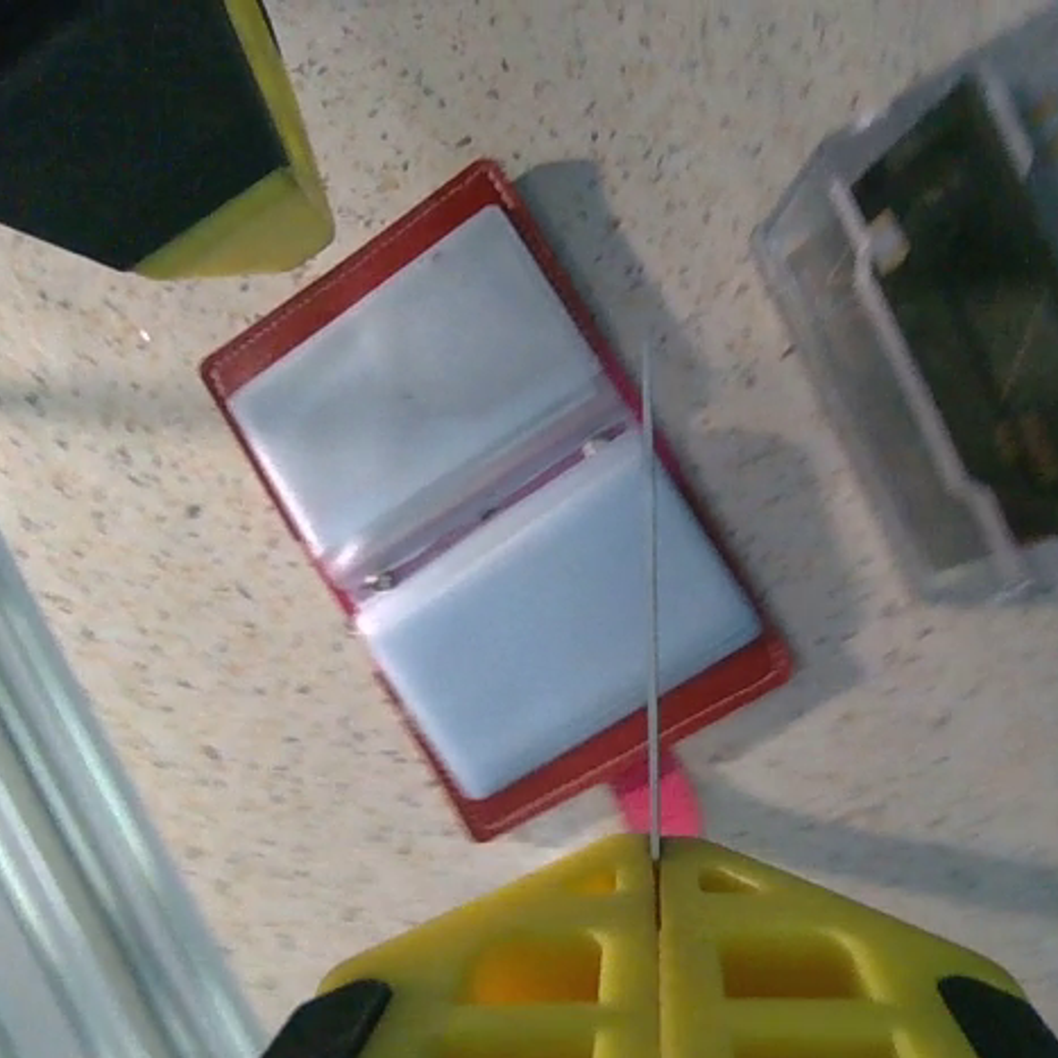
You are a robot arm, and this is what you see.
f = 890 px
In real life, the red wallet is about 157 mm long.
The red wallet is approximately 100 mm in width.
The camera is separated from the red wallet by 236 mm.
